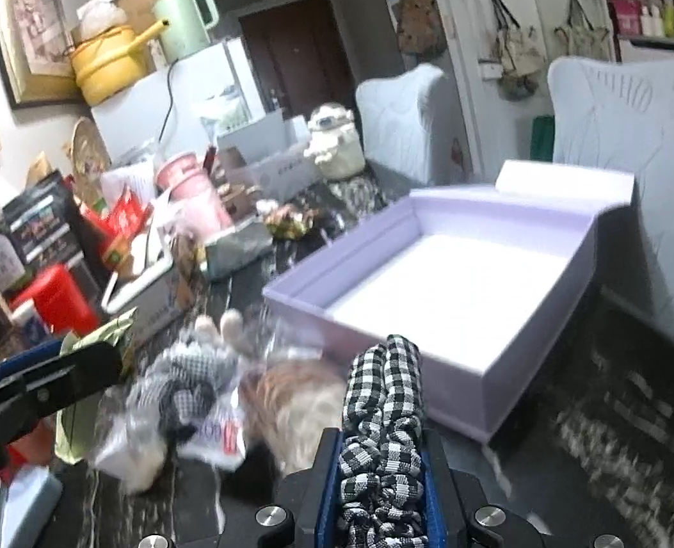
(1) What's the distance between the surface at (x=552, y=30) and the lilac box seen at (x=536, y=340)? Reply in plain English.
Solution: My estimate is 2490 millimeters.
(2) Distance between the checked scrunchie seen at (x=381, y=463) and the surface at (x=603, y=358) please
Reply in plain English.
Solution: That's roughly 232 millimeters.
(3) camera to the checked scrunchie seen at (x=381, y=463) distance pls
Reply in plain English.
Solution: It's roughly 93 millimeters from the lens.
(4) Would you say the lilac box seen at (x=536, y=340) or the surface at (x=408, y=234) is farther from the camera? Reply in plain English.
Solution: It would be the surface at (x=408, y=234).
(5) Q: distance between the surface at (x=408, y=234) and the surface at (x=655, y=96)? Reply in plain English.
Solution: Close to 452 millimeters.
